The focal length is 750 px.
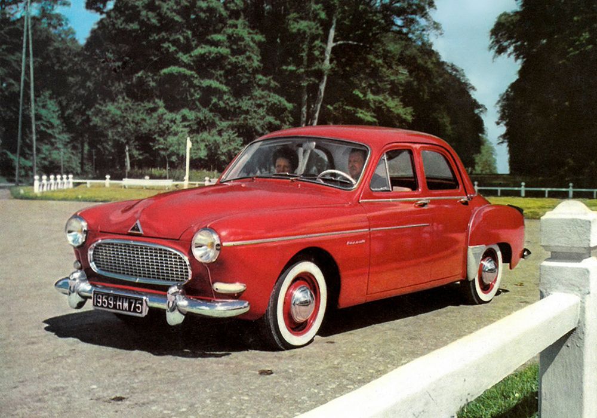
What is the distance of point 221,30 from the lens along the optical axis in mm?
49312

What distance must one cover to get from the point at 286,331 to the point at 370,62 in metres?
42.7

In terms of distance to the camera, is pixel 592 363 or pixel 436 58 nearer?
pixel 592 363

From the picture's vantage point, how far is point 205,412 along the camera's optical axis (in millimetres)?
4105

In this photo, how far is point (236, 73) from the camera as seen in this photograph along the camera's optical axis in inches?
1937

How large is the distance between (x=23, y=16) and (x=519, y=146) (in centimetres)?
4110

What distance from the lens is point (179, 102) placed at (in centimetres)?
5119

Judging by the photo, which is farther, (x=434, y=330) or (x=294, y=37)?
(x=294, y=37)

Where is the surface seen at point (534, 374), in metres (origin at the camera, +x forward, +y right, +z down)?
(4.96, 1.56, 1.09)

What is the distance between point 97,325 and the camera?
6551 mm

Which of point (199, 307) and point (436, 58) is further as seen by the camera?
point (436, 58)

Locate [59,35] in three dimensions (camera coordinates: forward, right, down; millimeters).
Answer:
(68125, -21696, -15776)

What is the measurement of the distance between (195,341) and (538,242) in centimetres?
1054

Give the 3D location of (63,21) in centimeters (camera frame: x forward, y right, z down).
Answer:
(6731, -2112, -1682)

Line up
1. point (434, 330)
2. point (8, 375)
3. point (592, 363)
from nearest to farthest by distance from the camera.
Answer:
point (592, 363)
point (8, 375)
point (434, 330)

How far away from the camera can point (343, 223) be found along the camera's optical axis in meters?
6.00

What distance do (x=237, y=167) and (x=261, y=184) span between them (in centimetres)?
67

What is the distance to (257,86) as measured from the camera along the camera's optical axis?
49.3 metres

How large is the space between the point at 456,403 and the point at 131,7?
52061 millimetres

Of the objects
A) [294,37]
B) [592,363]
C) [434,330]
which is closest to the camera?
[592,363]

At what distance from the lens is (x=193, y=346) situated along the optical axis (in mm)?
5773

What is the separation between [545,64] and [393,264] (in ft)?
117

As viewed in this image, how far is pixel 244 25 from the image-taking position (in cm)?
4875
